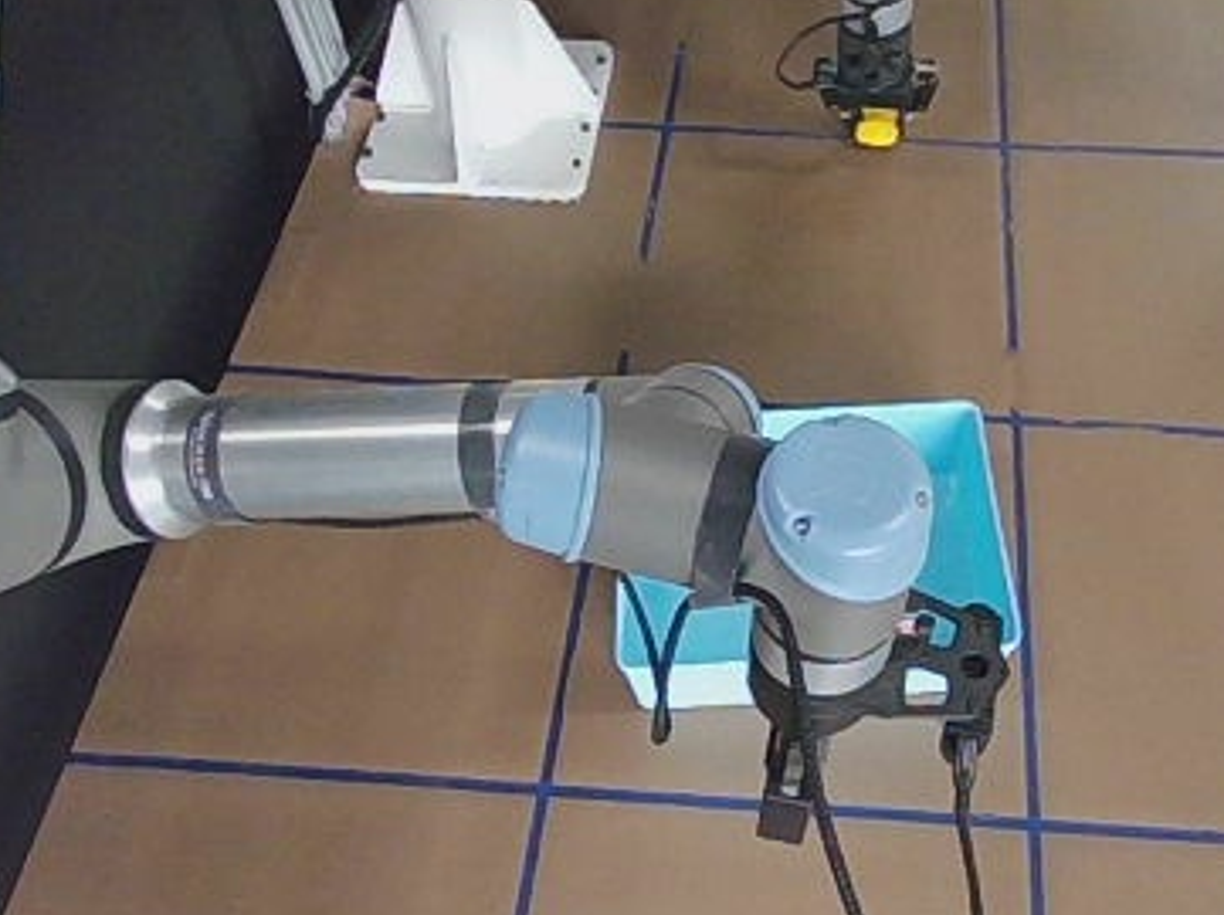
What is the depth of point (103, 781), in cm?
102.8
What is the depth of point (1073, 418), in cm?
123.7
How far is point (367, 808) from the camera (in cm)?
101.2
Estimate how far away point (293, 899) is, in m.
0.976
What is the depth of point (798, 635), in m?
0.584
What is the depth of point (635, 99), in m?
1.512
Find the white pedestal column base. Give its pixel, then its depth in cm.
(476, 89), 137.3 cm
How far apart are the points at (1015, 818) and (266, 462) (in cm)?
63.7
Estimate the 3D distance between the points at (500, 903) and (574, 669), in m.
0.201
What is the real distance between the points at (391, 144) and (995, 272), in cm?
70.5
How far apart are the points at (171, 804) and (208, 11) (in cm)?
85.9
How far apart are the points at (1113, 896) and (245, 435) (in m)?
0.718
